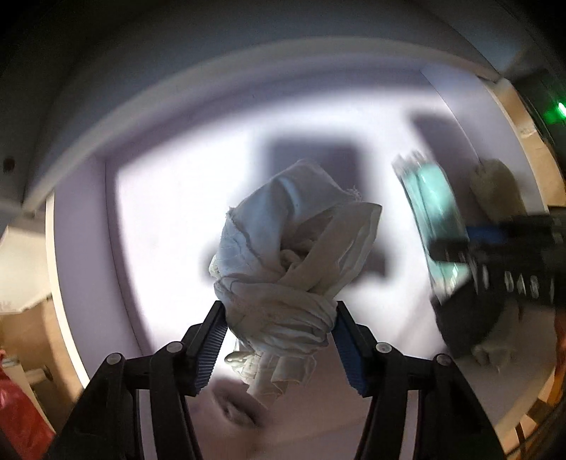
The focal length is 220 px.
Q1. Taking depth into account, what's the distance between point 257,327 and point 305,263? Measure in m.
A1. 0.04 m

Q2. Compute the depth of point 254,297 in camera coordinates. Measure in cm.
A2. 9 cm

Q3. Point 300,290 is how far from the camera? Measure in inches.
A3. 4 in

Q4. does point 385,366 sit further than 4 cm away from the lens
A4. yes

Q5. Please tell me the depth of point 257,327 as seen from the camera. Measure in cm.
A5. 9 cm

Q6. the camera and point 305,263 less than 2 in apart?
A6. no

